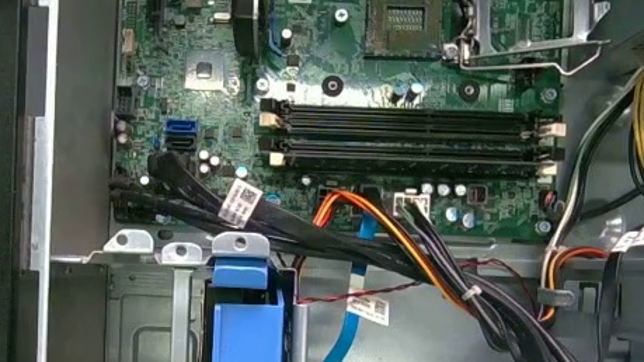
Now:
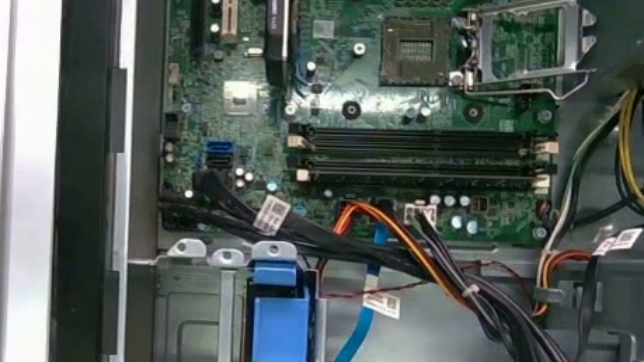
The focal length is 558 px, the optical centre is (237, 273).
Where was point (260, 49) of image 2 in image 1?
[227, 14]
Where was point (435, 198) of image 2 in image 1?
[428, 187]
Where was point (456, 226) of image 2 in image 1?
[451, 219]
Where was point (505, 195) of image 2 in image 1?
[505, 184]
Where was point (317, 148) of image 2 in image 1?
[293, 128]
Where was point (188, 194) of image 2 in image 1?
[144, 180]
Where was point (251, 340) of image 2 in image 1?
[210, 355]
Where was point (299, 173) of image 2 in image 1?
[273, 156]
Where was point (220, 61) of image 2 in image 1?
[182, 27]
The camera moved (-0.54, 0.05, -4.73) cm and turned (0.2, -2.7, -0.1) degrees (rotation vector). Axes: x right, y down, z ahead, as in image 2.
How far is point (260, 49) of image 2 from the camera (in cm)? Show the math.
Match in image 1: (227, 14)
Lens distortion: small
Corrected for the turn = (227, 14) rotated by (-0.2, 2.7, 0.1) degrees = (254, 16)
Parallax in y = 16 - 49 = -33 px
Pixels from centre = 16 - 273 = -257 px
Depth = (focal length · move down - pixels from centre · move ahead) / parallax = (558 · 0.05 - (-257) · (-4.73)) / (-33) = (27.9 - 1215.61) / (-33) = -1187.71 / (-33) = 36.0 cm
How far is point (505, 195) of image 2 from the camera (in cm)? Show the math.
Match in image 1: (505, 184)
Lens distortion: small
Corrected for the turn = (505, 184) rotated by (-0.2, 2.7, 0.1) degrees = (538, 184)
Parallax in x = 538 - 505 = 33 px
Pixels from centre = 538 - 237 = 301 px
Depth = (focal length · move right - pixels from centre · move ahead) / parallax = (558 · (-0.54) - 301 · (-4.73)) / 33 = (-301.32 - (-1423.73)) / 33 = 1122.41 / 33 = 34.0 cm
